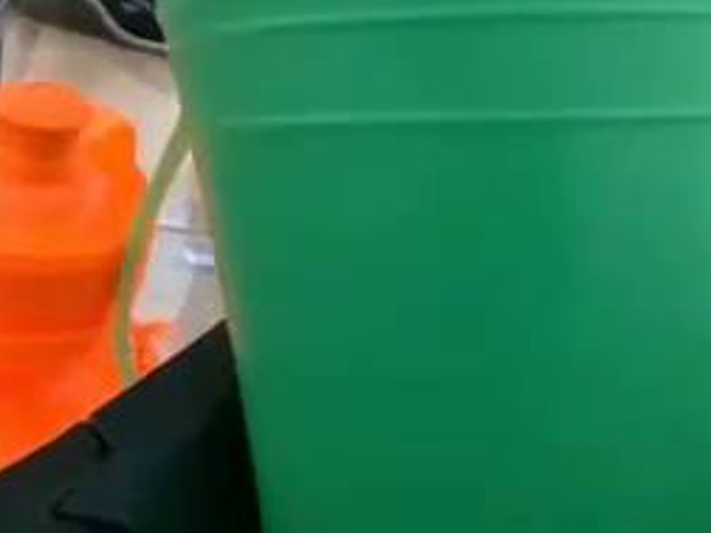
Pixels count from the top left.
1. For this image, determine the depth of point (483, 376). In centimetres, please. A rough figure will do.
7
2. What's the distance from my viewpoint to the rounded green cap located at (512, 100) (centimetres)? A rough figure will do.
6
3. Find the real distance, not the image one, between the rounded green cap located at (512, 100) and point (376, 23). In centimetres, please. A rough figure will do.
1
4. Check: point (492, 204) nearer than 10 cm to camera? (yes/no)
Yes.
